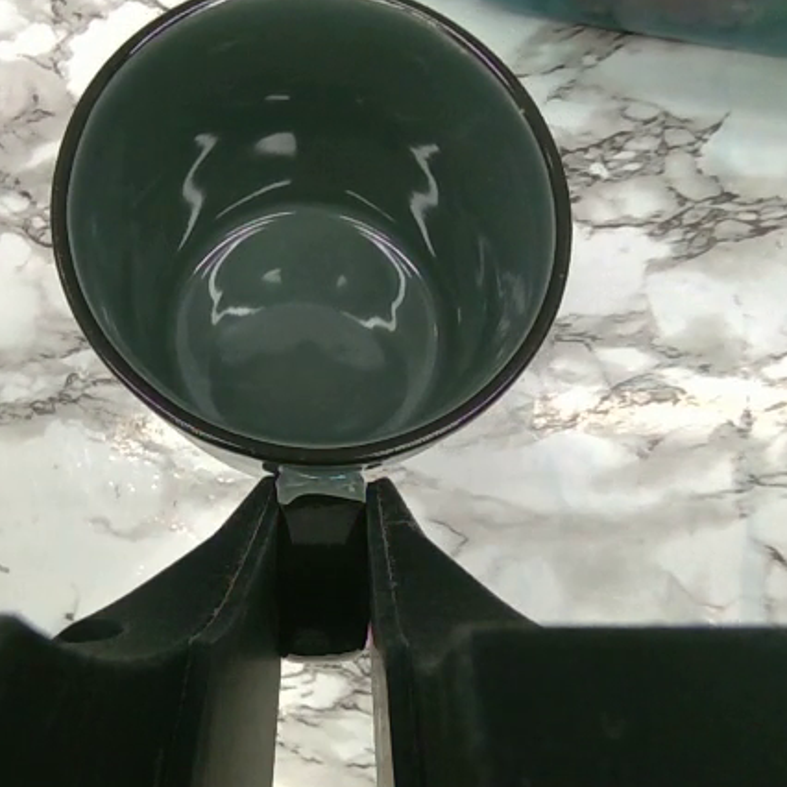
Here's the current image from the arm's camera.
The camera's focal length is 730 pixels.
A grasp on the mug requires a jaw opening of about ninety-two millimetres.
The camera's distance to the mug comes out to one hundred seventy-four millimetres.
